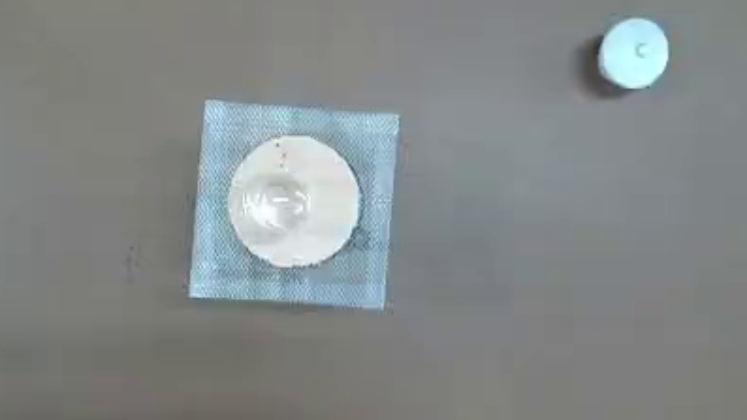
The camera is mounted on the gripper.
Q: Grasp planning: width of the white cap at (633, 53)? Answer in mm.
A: 54
